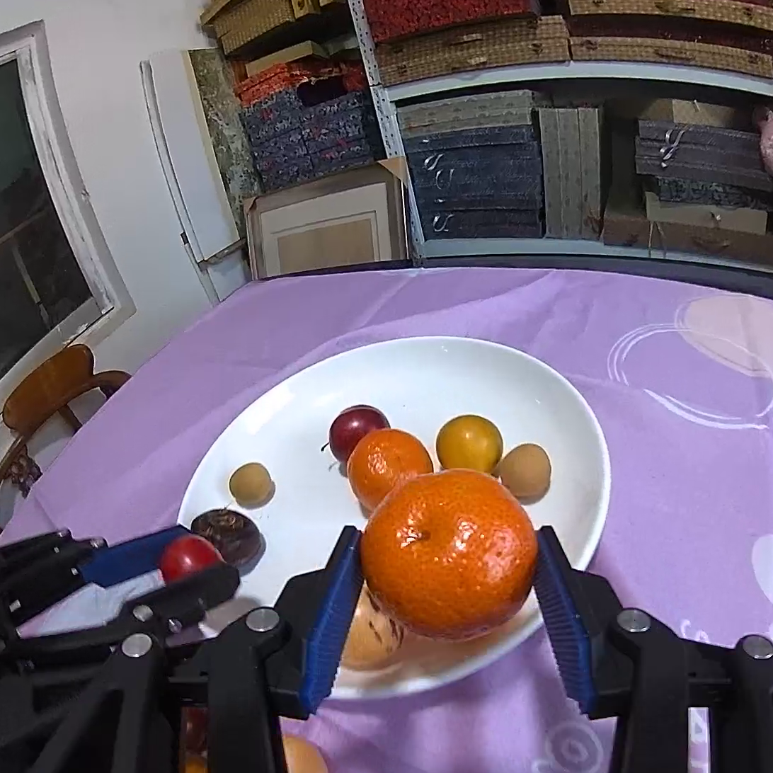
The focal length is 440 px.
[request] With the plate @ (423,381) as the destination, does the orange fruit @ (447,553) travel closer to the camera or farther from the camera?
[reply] farther
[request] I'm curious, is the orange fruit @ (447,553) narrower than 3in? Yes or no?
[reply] yes
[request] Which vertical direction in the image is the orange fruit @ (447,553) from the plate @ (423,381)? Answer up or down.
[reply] down
